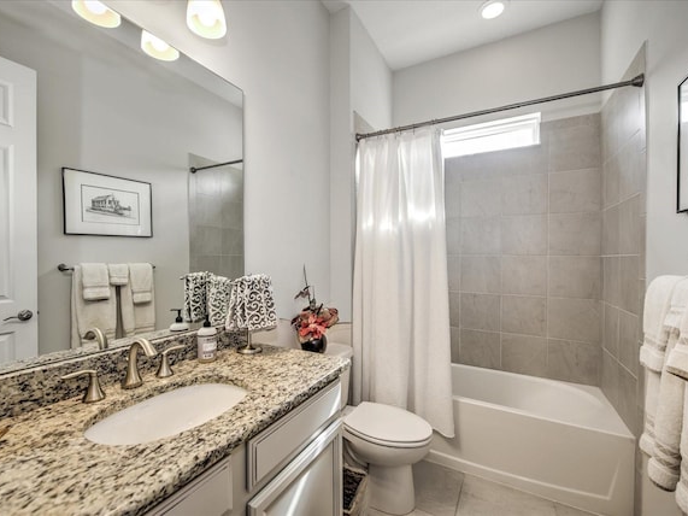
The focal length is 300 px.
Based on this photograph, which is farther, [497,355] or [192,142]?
[497,355]

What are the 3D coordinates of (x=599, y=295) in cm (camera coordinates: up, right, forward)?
(-26, 176, 204)

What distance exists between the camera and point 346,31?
2017 mm

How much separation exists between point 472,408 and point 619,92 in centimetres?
201

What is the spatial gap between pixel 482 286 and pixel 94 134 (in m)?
2.48

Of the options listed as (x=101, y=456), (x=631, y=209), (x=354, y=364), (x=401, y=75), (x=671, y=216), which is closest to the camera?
(x=101, y=456)

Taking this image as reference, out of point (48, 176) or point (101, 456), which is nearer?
point (101, 456)

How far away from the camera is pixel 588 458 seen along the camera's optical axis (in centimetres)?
152

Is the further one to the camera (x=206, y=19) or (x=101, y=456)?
(x=206, y=19)

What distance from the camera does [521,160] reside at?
7.48 feet

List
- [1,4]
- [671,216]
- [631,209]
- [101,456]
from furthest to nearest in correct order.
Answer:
[631,209] → [671,216] → [1,4] → [101,456]

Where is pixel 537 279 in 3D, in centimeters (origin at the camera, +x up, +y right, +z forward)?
(-16, 146, 223)

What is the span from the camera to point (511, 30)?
7.25 ft

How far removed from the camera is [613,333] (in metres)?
1.76

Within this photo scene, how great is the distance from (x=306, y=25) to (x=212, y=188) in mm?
1307

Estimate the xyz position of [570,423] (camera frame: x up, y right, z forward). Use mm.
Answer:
(-875, 1197, 1568)

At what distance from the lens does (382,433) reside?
4.99ft

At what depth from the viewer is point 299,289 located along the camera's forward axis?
5.94 feet

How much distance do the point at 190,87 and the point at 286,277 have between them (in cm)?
98

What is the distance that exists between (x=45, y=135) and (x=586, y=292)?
2.87 meters

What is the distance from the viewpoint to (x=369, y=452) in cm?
149

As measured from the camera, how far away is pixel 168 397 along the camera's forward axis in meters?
0.95

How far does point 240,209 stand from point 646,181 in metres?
1.88
